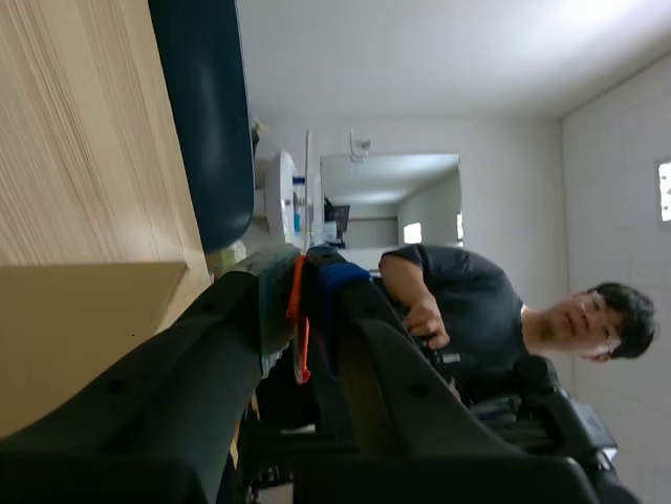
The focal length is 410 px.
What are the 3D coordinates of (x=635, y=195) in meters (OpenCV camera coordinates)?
(1.531, -0.279, 2.107)

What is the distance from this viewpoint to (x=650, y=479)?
210.2 cm

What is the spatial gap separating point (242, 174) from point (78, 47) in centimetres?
32.0

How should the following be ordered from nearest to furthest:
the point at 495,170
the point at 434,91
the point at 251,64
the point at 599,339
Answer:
the point at 599,339 < the point at 251,64 < the point at 434,91 < the point at 495,170

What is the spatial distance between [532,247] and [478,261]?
180.6 centimetres

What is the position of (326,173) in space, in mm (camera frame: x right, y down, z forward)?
(-108, -542, 2952)

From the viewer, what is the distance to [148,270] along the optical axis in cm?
20.4

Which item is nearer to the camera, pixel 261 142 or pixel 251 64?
pixel 251 64

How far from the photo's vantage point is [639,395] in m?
2.144

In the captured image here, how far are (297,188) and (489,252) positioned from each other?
1349 millimetres

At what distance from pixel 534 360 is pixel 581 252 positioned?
1.887 m

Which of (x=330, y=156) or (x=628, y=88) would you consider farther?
(x=330, y=156)

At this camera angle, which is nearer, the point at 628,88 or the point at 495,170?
the point at 628,88

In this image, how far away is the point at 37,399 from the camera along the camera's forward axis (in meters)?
0.137

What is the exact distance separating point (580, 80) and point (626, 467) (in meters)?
2.141

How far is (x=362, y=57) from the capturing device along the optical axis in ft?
6.440

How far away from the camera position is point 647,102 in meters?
2.002

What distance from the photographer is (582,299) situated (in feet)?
3.450

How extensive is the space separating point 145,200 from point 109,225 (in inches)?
2.97

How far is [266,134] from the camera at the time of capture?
278.8cm

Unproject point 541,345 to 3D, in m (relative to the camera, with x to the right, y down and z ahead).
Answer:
(0.540, 0.261, 1.101)

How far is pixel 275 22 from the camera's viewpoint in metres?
1.683

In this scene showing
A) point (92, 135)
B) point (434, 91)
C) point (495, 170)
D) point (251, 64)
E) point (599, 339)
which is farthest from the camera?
point (495, 170)
